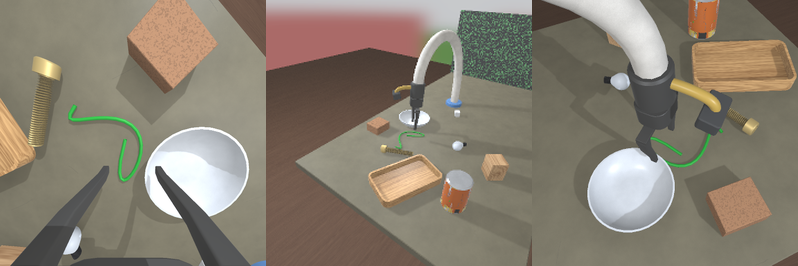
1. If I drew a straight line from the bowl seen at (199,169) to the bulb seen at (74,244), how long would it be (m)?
Approx. 0.262 meters
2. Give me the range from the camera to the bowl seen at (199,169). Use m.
Approx. 0.186 meters
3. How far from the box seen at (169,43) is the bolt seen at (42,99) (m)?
Approx. 0.182 meters
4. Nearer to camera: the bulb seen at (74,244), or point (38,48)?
Point (38,48)
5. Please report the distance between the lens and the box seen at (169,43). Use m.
Approx. 0.120 meters
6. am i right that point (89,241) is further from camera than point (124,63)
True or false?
True
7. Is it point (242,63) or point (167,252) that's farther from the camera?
Point (167,252)
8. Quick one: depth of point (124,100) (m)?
Approx. 0.170 meters
